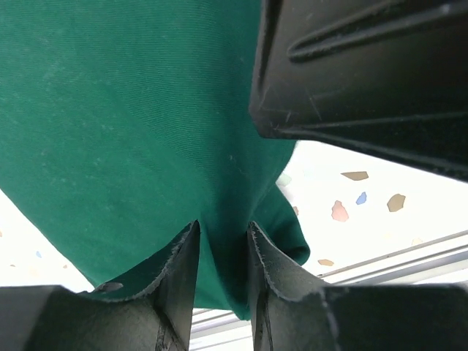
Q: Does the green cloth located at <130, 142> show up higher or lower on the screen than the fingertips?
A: higher
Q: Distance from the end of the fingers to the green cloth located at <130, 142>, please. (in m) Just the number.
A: 0.071
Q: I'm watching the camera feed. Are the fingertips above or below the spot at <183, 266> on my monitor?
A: above
